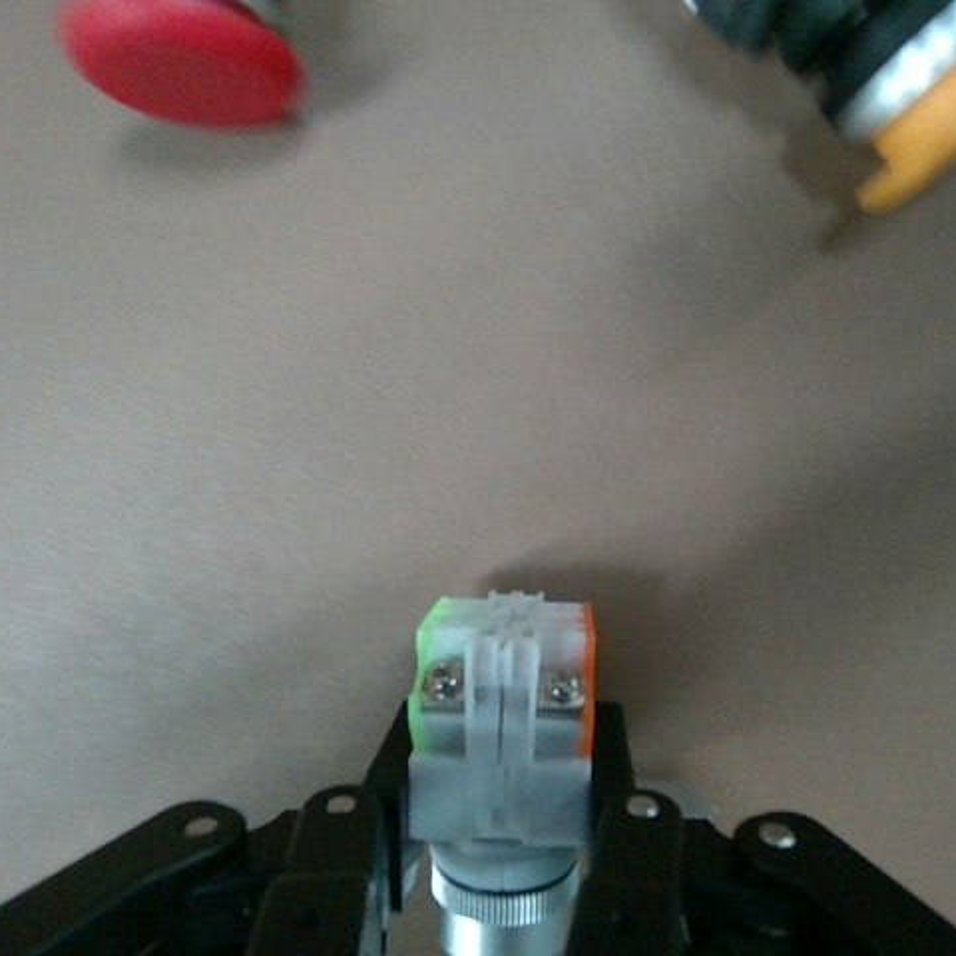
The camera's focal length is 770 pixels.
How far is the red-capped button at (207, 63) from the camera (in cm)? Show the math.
Real size ≈ 3.7 cm
Edge pixels: (74, 63), (299, 63)
Size in pixels = 299 − 74 = 225 px
Depth = focal length × real size ÷ size in pixels = 770 × 3.7 ÷ 225 = 12.7 cm
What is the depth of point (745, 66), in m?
0.153
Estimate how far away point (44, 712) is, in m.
0.166
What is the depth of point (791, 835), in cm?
10.8
